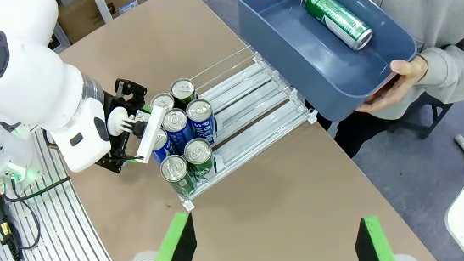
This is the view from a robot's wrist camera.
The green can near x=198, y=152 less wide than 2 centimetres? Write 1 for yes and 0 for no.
0
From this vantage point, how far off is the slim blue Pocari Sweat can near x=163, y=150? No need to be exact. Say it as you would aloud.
Fifty-seven centimetres
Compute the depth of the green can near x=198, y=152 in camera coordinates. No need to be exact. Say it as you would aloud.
Fifty-six centimetres
